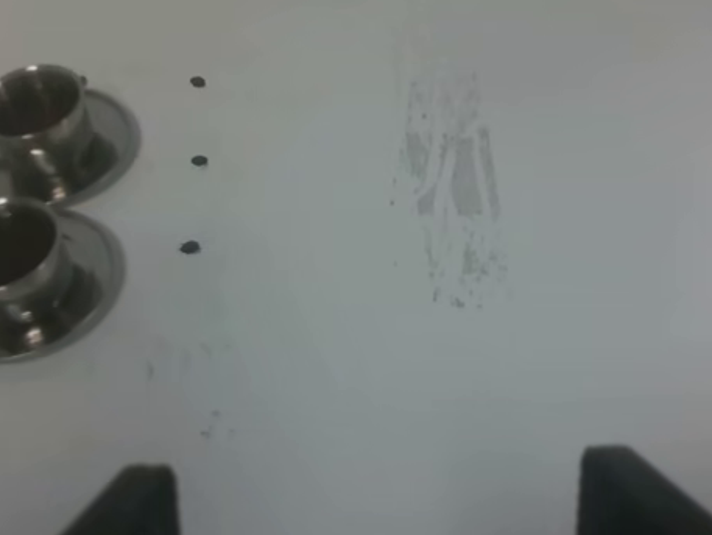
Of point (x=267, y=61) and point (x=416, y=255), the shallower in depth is point (x=416, y=255).
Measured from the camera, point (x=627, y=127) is fifty-one centimetres away.
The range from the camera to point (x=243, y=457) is forty centimetres.
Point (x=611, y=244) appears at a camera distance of forty-six centimetres.
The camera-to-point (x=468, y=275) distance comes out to forty-six centimetres.
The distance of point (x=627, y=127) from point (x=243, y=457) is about twenty-seven centimetres.
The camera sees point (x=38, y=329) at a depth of forty-four centimetres.
